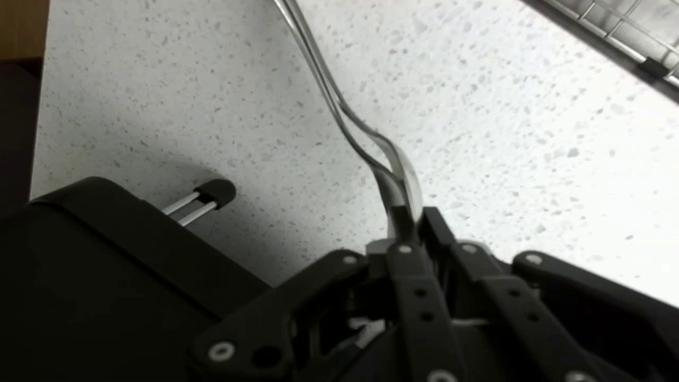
Operator: The spot at pixel (520,249) and the spot at pixel (627,302): which one is nearer to the camera?
Robot: The spot at pixel (627,302)
Operator: What's the z-distance of the spot at pixel (42,159) from the camera, in centimeters?
Robot: Around 29.8 cm
Operator: Am I right that the spot at pixel (460,68) is closer to the camera than the spot at pixel (102,68), or not? (yes/no)
Robot: Yes
Operator: If I'm looking through this camera, how far away is the spot at pixel (267,162), in centimeters?
Robot: Around 23.1 cm
